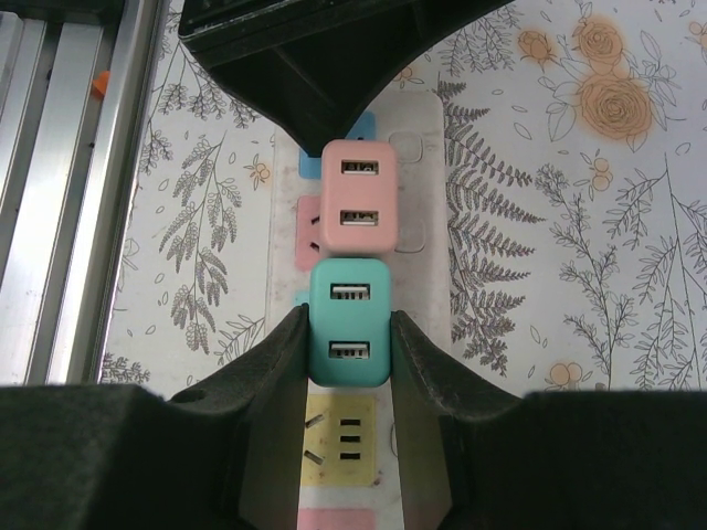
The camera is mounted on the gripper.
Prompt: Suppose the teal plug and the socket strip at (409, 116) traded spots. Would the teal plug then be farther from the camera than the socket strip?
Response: yes

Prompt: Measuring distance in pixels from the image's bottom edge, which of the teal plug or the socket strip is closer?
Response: the teal plug

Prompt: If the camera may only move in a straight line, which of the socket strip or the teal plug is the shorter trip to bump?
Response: the teal plug

